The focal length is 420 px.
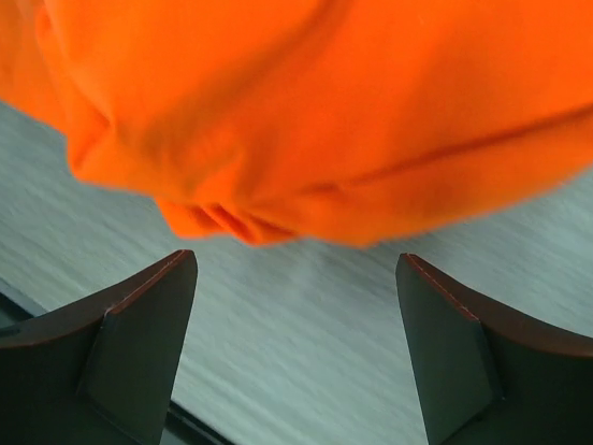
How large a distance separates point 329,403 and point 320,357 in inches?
1.04

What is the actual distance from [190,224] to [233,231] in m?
0.022

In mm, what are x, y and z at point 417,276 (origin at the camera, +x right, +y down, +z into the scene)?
(36, 16, 126)

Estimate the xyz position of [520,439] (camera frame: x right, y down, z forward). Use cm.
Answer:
(3.8, 3.6, 7.0)

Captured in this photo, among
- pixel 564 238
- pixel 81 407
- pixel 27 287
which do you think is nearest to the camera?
pixel 81 407

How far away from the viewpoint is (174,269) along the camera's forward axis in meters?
0.129

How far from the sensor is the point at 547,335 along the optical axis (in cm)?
7.7

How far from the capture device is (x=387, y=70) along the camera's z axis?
15.7cm

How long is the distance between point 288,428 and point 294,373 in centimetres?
3.4

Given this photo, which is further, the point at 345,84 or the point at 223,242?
the point at 223,242

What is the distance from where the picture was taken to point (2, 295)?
0.874 ft

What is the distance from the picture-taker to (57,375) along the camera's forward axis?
0.226 ft

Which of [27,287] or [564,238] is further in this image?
[27,287]

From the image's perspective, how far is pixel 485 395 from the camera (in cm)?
8.0

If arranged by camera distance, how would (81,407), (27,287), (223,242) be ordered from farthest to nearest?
1. (27,287)
2. (223,242)
3. (81,407)

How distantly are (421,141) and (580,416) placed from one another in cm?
11.8

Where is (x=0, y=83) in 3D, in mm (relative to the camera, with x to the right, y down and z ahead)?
(-160, -75, 225)

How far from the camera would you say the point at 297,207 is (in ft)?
0.578

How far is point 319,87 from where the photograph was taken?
0.161m

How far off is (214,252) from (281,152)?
7.5 centimetres

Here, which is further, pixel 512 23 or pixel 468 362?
pixel 512 23

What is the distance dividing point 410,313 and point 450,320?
0.117 feet

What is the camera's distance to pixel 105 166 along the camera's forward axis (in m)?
0.166
